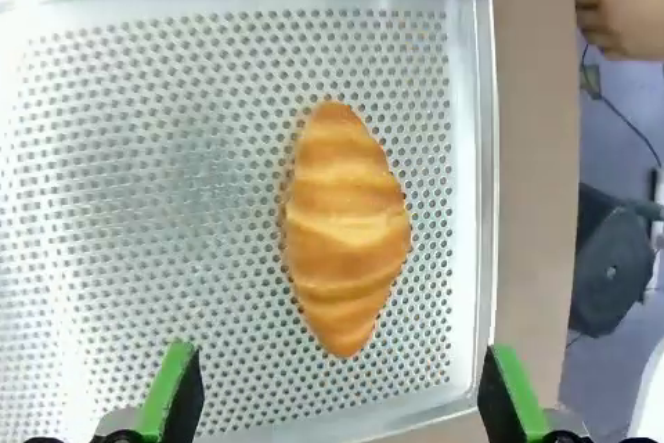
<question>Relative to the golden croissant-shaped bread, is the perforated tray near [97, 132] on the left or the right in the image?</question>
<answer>Left</answer>
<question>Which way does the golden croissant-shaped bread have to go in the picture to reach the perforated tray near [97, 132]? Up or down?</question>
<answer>Up</answer>
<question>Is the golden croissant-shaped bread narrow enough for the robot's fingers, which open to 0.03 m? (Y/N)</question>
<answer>N</answer>
